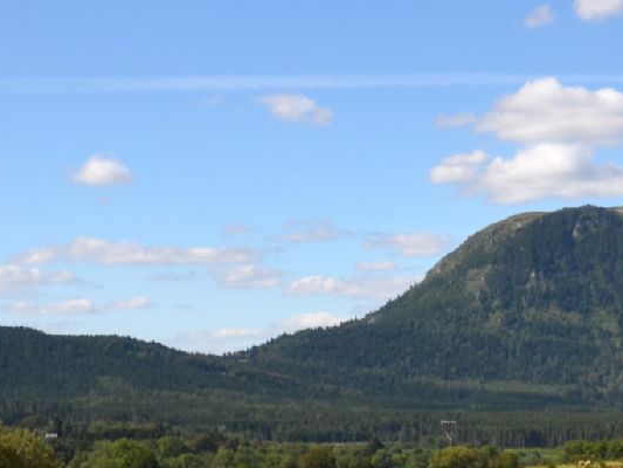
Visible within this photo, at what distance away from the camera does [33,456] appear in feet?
253

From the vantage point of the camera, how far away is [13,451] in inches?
3002

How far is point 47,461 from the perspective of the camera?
78.3m

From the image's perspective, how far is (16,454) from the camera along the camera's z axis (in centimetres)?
7624
